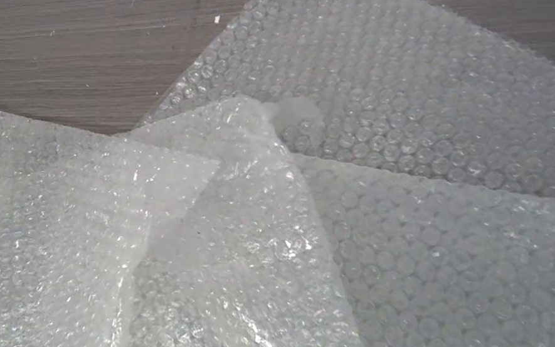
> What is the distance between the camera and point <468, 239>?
0.250 m
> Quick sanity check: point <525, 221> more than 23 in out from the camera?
No
